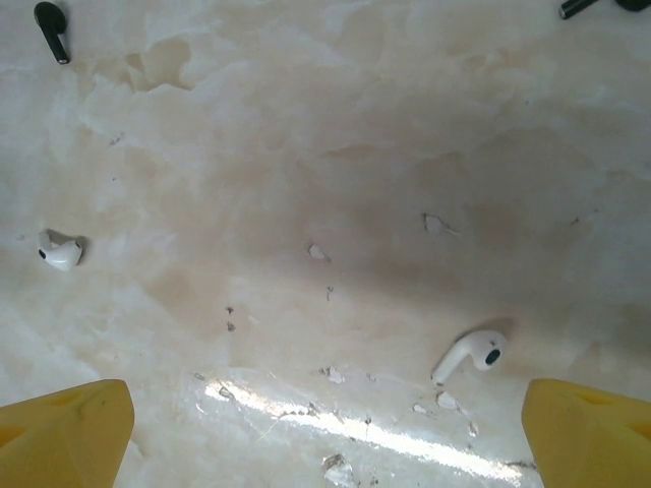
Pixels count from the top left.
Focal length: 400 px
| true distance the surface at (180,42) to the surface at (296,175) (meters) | 0.095 |
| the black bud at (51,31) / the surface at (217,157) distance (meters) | 0.122 |
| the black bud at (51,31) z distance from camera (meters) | 0.214 |
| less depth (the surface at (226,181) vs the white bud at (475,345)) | white bud at (475,345) |
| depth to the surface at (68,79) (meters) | 0.221 |
